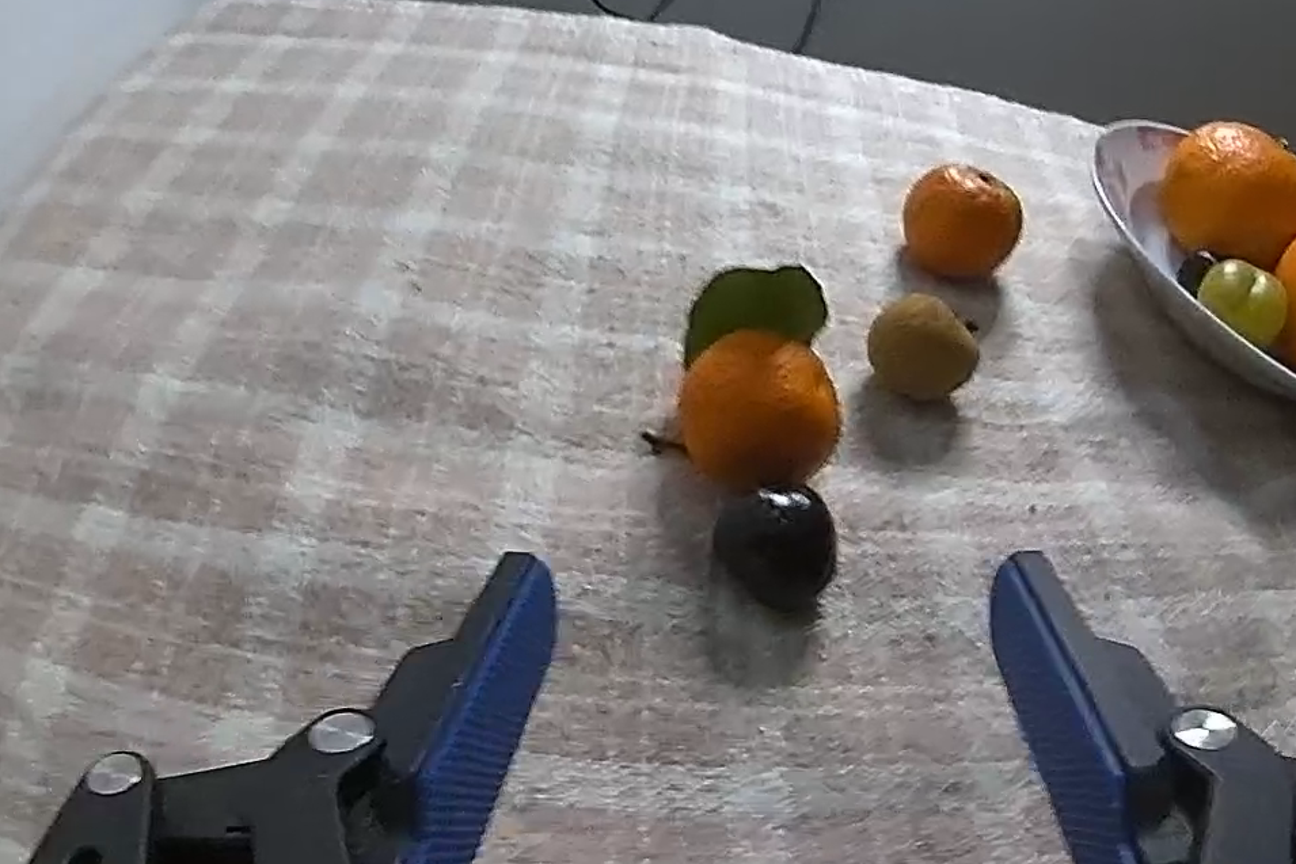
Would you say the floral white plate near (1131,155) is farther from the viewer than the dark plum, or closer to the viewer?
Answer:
Farther
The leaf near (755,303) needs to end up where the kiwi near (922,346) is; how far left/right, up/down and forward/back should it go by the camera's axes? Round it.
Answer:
Right: 0.04 meters, down: 0.01 meters, forward: 0.03 meters
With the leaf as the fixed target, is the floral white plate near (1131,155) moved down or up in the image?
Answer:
Down
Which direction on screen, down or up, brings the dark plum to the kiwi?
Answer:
Up
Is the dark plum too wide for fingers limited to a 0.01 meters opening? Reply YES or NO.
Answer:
YES
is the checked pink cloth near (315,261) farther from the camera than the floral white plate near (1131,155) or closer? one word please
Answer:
Closer
